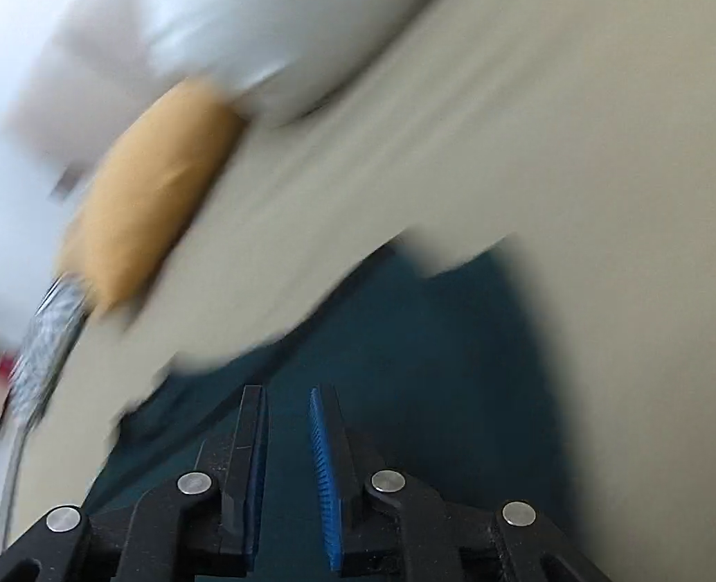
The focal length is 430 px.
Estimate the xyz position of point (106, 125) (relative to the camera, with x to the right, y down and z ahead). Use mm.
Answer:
(-945, -655, 1361)

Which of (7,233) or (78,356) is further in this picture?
(7,233)

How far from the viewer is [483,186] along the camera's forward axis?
0.168m

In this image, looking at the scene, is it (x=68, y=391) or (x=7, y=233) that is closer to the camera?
(x=68, y=391)

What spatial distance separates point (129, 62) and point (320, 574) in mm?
1633

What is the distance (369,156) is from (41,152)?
5.878ft

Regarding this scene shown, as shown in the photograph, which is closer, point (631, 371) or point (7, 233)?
point (631, 371)

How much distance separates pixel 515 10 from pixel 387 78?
0.105 metres

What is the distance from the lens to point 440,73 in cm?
23.1

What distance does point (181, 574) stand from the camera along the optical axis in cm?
5.3

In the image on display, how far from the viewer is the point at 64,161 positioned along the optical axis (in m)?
1.412

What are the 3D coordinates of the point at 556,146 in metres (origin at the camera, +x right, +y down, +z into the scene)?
(0.080, -0.056, 0.150)

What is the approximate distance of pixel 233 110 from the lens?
0.508 meters

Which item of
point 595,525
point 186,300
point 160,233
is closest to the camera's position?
point 595,525

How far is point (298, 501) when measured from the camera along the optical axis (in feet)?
0.503

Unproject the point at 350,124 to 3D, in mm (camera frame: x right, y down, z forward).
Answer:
(-2, -112, 275)

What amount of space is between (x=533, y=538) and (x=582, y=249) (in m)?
0.093

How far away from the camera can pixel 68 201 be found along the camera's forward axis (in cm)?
158.5

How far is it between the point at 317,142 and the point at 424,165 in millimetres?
121

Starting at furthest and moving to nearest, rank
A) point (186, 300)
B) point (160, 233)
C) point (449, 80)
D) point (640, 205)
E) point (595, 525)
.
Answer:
point (160, 233) > point (186, 300) > point (449, 80) > point (640, 205) > point (595, 525)

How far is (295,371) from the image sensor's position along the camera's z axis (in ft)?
0.643

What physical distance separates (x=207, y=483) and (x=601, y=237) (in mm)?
131

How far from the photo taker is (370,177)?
0.227 metres
